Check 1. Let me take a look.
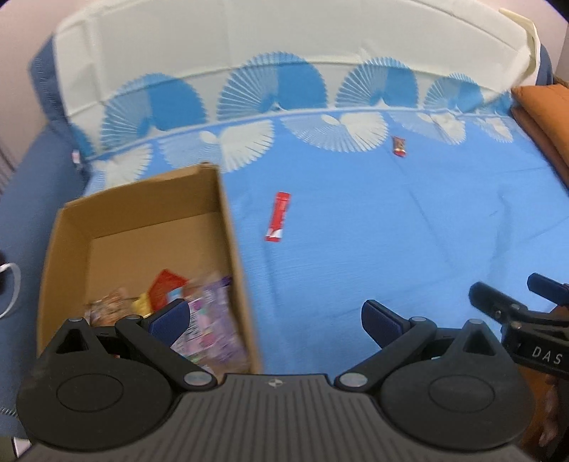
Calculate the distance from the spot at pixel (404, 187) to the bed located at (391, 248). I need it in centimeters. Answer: 15
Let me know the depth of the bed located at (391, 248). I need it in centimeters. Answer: 41
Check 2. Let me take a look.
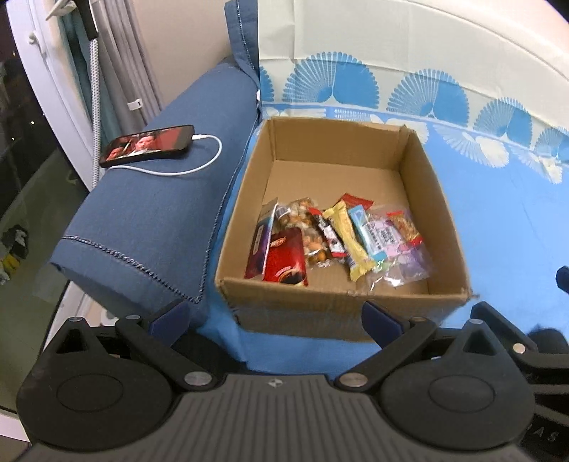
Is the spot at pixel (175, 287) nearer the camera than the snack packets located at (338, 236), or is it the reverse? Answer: spot at pixel (175, 287)
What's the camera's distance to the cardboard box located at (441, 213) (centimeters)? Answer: 31
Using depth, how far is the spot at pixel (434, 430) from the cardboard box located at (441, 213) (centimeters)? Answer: 34
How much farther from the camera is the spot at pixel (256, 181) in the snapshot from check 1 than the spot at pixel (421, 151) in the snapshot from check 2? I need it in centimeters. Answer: 12
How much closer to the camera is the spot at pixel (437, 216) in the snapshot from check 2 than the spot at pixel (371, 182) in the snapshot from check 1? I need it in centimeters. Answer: 17
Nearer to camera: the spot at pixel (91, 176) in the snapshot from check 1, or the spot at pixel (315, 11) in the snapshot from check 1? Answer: spot at pixel (315, 11) in the snapshot from check 1
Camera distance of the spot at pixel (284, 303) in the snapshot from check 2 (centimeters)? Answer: 27
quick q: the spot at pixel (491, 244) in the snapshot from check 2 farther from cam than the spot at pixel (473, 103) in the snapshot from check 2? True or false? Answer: False
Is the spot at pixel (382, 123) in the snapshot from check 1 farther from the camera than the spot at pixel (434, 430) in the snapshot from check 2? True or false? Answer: True
